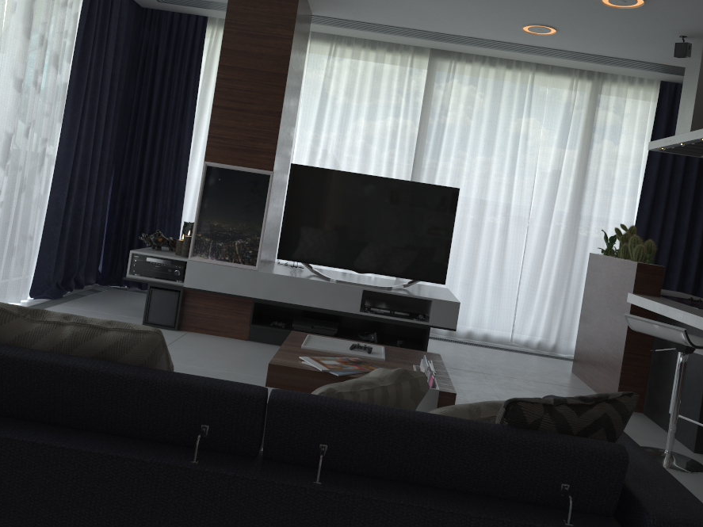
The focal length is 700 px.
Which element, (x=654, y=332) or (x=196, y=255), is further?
(x=196, y=255)

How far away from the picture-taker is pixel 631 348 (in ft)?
15.1

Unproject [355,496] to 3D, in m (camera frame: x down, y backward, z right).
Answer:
(0.50, -1.55, 0.01)

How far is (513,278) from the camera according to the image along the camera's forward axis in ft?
20.8

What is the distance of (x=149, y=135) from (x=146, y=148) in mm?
164

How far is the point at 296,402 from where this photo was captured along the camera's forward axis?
1.61 metres

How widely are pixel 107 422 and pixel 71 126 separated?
4255mm

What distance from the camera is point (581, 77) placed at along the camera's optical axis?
20.4ft

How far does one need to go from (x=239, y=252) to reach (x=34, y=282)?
5.46 feet

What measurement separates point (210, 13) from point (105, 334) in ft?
16.6

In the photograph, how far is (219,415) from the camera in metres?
1.62

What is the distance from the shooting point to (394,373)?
186 cm

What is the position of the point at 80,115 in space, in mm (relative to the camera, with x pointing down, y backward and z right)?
(-1151, -5371, -2107)

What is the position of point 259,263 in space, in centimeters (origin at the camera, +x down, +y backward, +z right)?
(0, -489, -64)

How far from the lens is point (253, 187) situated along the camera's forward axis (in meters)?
4.89

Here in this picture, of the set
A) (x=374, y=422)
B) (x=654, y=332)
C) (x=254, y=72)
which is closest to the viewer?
(x=374, y=422)

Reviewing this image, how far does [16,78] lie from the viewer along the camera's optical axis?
4.41m

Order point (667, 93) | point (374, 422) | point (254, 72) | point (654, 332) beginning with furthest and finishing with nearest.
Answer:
1. point (667, 93)
2. point (254, 72)
3. point (654, 332)
4. point (374, 422)

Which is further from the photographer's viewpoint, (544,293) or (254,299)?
(544,293)

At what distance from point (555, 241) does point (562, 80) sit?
1451mm

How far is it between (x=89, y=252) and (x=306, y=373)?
3.80 metres

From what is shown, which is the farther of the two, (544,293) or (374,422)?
(544,293)

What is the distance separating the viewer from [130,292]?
6.25 metres
